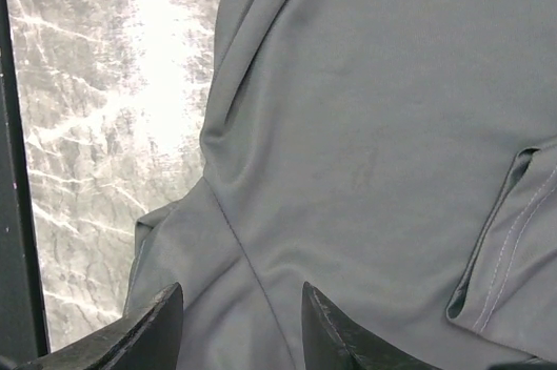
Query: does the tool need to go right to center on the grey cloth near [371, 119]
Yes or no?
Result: yes
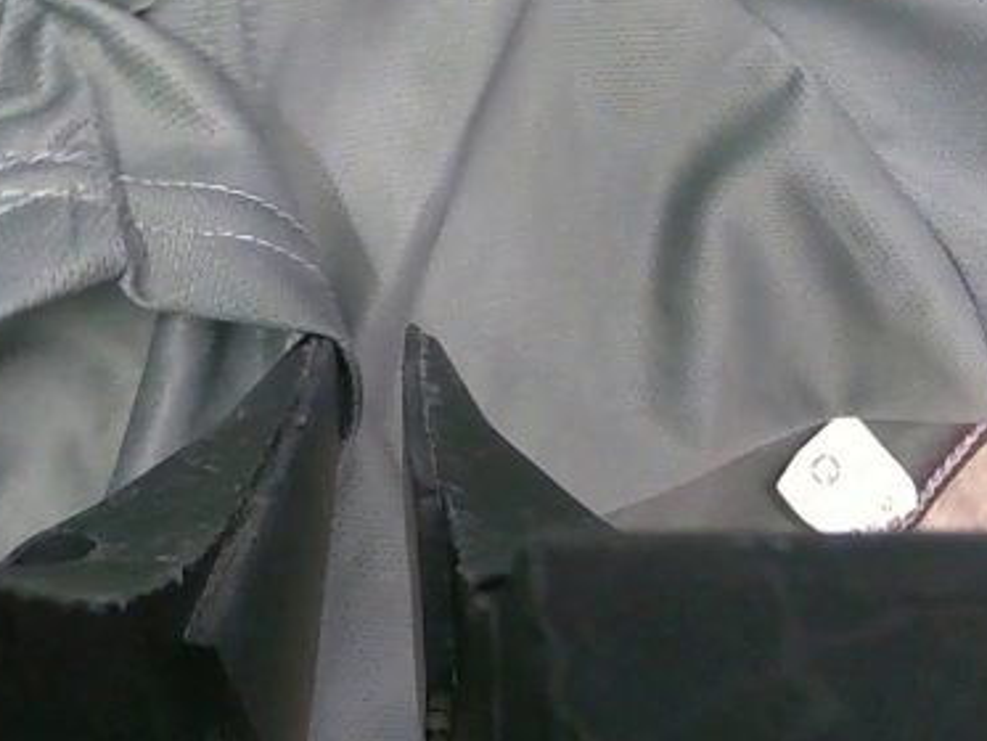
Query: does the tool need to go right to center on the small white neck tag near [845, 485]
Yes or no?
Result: yes
